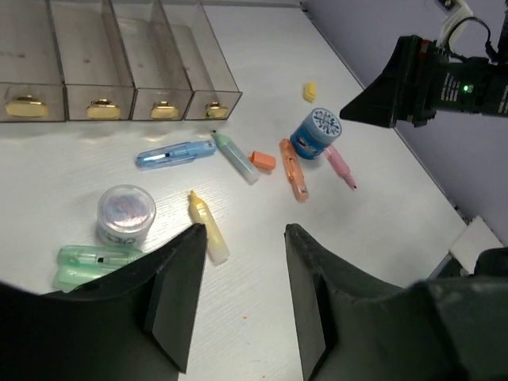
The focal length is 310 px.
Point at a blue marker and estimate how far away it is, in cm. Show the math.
Location: (184, 152)
Edge pixels: (135, 163), (215, 146)
Apparent size = √((215 - 135)² + (163 - 146)²) = 82 px
True size ≈ 11.7 cm
Distance = focal length × true size / apparent size = 310 × 11.7 / 82 = 44.2 cm
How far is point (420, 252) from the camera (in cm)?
58.6
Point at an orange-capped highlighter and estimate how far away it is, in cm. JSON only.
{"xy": [290, 159], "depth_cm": 53.3}
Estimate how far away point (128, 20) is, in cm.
52.7
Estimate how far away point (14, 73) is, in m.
0.395
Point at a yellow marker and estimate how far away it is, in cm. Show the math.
Location: (200, 212)
Edge pixels: (190, 192), (223, 262)
Apparent size = √((223 - 190)² + (262 - 192)²) = 77 px
True size ≈ 10.4 cm
Distance = focal length × true size / apparent size = 310 × 10.4 / 77 = 41.9 cm
